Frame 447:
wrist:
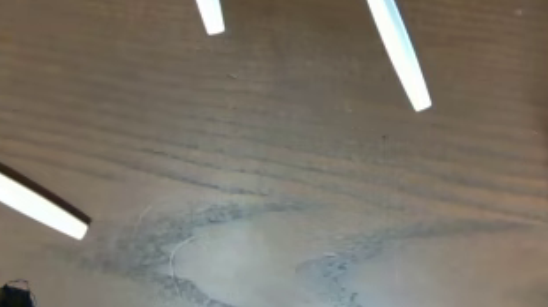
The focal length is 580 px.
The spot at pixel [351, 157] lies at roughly 26.9 centimetres from the camera.
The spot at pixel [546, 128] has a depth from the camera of 26.4 centimetres.
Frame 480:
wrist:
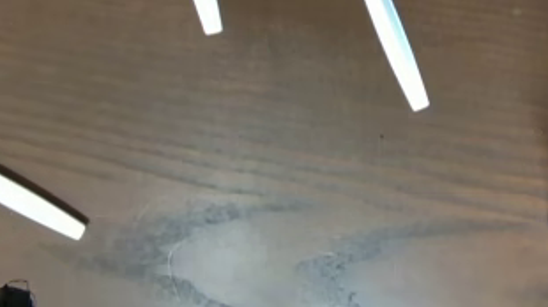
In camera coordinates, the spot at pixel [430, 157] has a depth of 26.8 centimetres.
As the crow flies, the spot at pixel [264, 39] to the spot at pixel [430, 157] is 9.5 centimetres.
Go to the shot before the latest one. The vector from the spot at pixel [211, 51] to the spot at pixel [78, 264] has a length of 12.1 centimetres.
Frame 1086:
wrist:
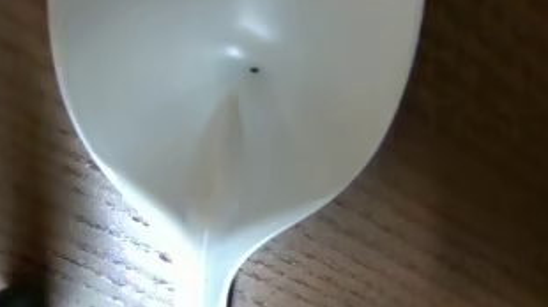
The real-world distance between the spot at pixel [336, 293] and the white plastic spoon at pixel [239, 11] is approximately 5.2 centimetres.
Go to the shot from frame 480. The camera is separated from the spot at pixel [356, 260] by 27.8 centimetres.
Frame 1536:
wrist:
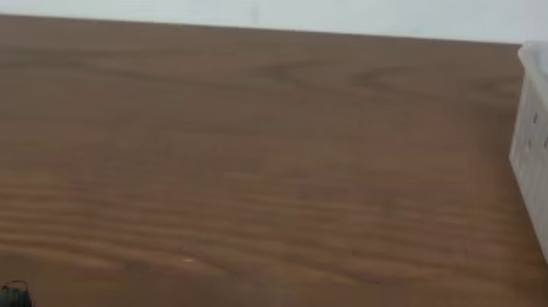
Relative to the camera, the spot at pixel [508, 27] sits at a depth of 58.0 centimetres.
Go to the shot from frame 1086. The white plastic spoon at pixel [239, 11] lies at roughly 6.8 centimetres from the camera.
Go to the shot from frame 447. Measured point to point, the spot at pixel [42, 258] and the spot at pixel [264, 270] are 10.6 centimetres apart.
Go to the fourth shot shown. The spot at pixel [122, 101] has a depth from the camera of 48.2 centimetres.
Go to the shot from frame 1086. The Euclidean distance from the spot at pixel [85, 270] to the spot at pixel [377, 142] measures 5.2 centimetres.
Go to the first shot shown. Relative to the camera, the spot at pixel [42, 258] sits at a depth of 28.4 centimetres.
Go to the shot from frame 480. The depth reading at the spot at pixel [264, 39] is 26.1 centimetres.
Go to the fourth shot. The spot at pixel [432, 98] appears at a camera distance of 49.7 centimetres.
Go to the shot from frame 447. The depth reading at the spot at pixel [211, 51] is 26.3 centimetres.
